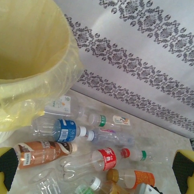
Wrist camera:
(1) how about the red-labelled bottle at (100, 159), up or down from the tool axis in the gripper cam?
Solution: down
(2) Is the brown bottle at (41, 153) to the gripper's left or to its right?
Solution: left
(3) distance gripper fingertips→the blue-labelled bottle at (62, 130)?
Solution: 346 mm
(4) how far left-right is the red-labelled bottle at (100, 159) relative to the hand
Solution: right 17 mm
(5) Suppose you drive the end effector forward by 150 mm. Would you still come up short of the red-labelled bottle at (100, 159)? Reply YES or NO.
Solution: YES
